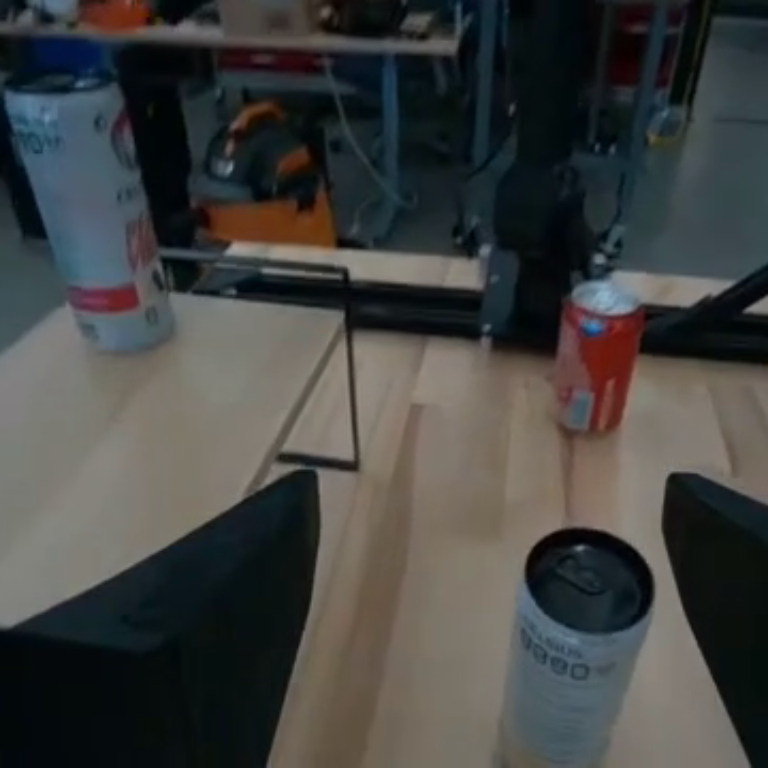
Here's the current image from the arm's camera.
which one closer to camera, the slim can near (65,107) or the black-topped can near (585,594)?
The black-topped can, by the look of it.
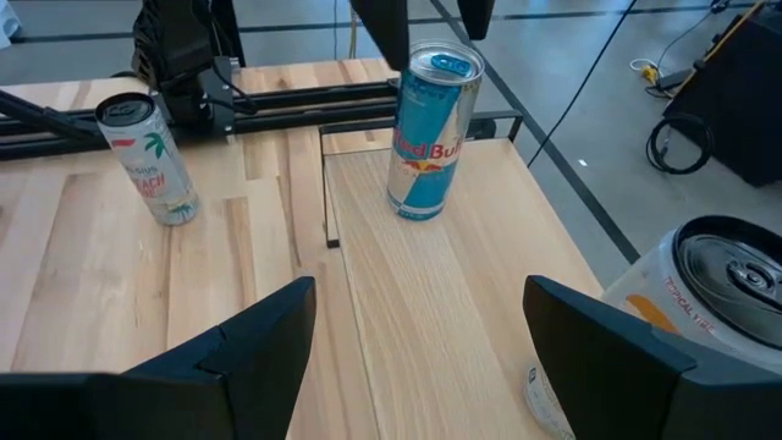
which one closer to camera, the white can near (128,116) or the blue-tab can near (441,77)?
The blue-tab can, by the look of it.
